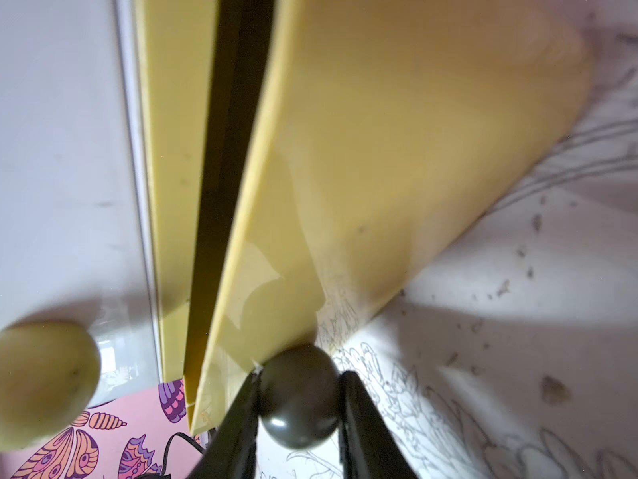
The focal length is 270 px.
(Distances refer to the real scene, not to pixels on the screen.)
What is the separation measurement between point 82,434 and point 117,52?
82.1 centimetres

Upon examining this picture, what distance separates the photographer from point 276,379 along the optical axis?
0.087 metres

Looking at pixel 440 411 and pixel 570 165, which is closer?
pixel 570 165

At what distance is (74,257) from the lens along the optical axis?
5.7 cm

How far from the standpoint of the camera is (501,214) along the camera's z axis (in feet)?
0.231

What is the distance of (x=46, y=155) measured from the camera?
1.59 inches

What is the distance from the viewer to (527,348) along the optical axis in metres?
0.069

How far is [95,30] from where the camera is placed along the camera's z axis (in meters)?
0.033

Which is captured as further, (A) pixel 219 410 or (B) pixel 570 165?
(A) pixel 219 410

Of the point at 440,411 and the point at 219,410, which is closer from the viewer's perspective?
the point at 440,411

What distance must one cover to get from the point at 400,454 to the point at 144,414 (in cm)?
78.1

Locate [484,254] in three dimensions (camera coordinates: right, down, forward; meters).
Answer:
(0.044, 0.004, 0.075)

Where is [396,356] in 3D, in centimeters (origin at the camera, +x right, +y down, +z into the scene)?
(2.9, 4.1, 10.3)

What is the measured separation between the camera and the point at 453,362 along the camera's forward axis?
0.085 metres

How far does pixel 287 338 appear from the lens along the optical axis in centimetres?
9.0

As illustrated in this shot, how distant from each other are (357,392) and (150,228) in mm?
72

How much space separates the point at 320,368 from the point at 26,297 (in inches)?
3.17

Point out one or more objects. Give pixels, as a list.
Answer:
- yellow bottom drawer [400, 144]
